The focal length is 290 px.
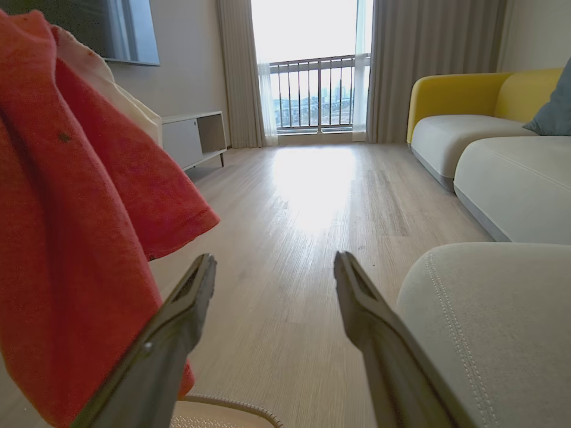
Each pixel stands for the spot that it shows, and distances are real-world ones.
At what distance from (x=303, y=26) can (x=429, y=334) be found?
12.137 feet

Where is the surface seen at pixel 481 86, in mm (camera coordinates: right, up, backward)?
(1519, 989, -2330)

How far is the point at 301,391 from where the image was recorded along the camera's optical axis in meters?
0.644

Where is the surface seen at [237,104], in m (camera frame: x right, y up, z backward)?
(-0.580, 1.310, -3.518)

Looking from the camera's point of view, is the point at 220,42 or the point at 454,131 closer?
the point at 454,131

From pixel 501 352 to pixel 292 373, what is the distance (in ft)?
1.604

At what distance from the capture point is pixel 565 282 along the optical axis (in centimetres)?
37.3

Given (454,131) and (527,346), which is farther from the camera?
(454,131)

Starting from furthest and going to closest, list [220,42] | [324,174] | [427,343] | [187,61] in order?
[220,42], [187,61], [324,174], [427,343]

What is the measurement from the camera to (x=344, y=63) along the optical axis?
11.231ft

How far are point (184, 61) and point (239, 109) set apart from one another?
0.970m

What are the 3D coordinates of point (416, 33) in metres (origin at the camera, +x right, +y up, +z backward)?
(1.339, 1.843, -3.046)

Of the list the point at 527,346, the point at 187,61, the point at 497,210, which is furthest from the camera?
the point at 187,61

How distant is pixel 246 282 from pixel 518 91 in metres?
2.224

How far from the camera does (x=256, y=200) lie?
182.9cm

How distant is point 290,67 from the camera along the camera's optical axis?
138.40 inches

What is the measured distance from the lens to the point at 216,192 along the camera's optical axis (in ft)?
6.646

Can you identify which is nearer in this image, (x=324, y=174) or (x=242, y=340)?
(x=242, y=340)

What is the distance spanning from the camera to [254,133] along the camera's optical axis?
361.3cm

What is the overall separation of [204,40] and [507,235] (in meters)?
3.139

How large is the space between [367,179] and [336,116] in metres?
1.846

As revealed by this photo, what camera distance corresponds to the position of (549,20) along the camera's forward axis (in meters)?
2.195

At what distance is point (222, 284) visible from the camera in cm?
102.3
